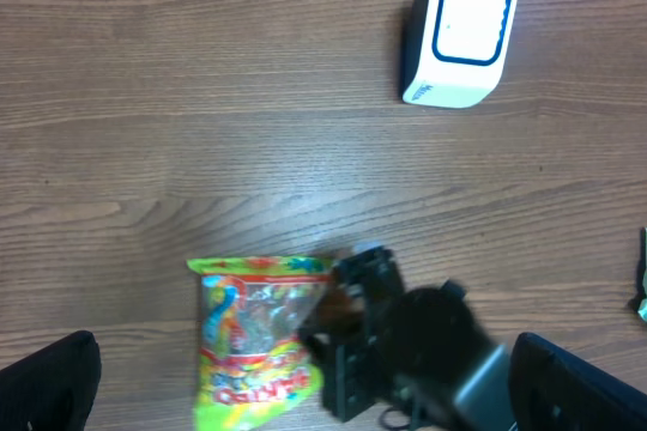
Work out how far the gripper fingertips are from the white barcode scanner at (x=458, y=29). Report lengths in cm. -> 38.6 centimeters
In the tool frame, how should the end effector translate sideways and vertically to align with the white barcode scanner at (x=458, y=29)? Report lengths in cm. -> right: 15.4 centimeters, up: 7.1 centimeters
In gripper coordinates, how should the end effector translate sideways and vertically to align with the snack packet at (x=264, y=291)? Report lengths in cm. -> left: 3.4 centimeters, down: 16.1 centimeters
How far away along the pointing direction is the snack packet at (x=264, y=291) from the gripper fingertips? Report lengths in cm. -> 23.9 centimeters
